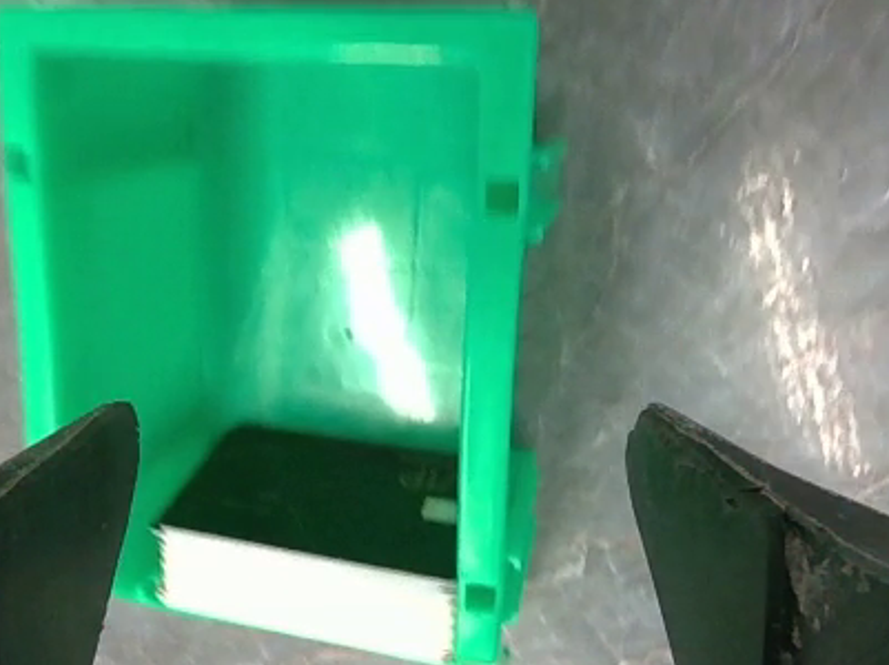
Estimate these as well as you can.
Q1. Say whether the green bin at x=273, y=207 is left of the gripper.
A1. Yes.

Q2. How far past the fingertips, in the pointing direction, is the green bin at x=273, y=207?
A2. 12 cm.

